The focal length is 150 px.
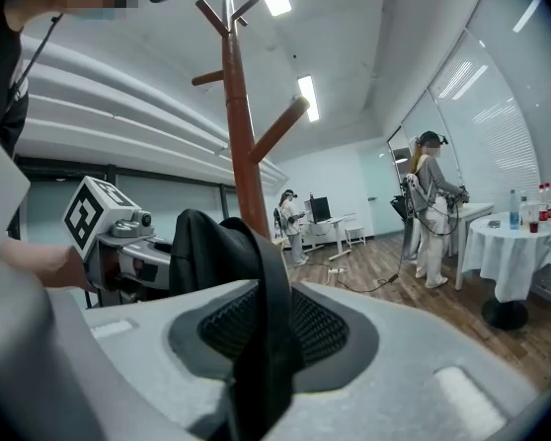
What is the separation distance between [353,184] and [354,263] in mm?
2087

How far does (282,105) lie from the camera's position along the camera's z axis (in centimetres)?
271.3

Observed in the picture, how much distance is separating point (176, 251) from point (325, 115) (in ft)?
15.00

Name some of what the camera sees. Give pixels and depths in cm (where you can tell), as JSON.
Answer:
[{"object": "clothing", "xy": [212, 258], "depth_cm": 10.7}, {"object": "white-clothed round table", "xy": [511, 257]}, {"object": "rack", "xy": [241, 129], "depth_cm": 16.3}]

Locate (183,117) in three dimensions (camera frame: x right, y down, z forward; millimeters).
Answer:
(-812, -893, 1008)

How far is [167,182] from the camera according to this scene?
1.65 meters

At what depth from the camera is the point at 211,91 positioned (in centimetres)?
183.9

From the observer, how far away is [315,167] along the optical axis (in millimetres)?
3869

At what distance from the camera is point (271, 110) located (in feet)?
9.33

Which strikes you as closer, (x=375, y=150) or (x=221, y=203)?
(x=221, y=203)

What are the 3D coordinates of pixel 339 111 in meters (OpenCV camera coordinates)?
(1.735, -2.889, 3.258)

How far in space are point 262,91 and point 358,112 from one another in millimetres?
2869

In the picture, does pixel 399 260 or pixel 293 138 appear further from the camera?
pixel 293 138

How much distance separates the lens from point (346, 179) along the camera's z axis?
3598mm

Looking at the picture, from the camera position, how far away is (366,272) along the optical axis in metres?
2.05

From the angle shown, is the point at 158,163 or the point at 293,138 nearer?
the point at 158,163

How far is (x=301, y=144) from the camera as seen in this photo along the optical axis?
3.95 meters

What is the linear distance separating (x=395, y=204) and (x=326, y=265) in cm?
164.0
